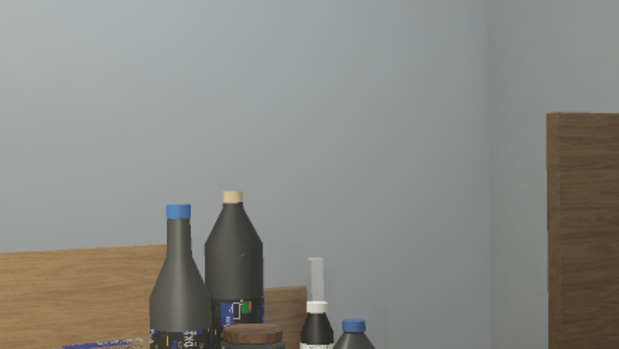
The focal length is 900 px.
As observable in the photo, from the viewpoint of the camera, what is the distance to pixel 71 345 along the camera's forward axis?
1.756 meters

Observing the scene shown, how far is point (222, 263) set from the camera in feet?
4.255

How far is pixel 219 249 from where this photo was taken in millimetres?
1298

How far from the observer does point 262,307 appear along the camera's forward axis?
4.349 feet

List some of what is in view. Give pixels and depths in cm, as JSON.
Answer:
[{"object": "bottle", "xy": [181, 345], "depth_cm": 105.3}]

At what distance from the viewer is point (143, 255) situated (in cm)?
185.1

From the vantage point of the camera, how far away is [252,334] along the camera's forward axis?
1.115 meters

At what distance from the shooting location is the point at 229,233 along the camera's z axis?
1.304m

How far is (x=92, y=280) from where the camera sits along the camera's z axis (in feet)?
5.862
